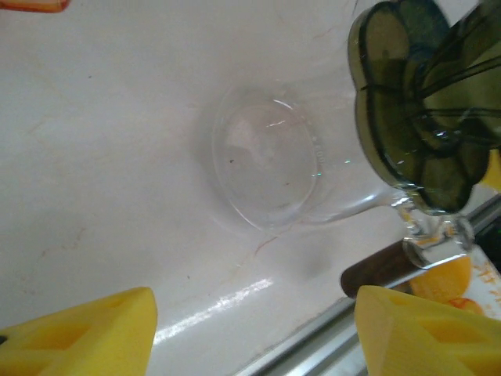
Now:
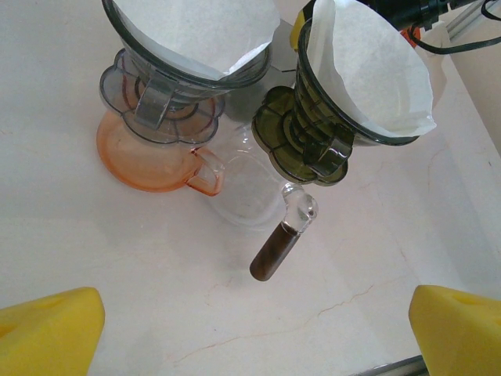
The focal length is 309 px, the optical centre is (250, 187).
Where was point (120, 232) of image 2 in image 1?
out of view
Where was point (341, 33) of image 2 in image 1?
moved
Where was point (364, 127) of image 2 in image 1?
moved
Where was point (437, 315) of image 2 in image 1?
on the gripper
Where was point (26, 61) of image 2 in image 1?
out of view
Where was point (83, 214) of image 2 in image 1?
out of view
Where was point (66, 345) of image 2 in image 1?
on the gripper
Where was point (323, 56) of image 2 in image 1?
moved
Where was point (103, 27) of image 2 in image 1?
out of view
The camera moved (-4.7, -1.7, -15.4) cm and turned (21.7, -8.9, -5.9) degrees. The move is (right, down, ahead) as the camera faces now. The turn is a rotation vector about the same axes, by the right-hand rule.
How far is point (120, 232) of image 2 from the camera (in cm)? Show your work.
In image 1: out of view, so can't triangulate
Depth ≈ 27.3 cm
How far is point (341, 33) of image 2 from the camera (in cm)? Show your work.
In image 1: it moved, so can't triangulate
Depth ≈ 18.3 cm
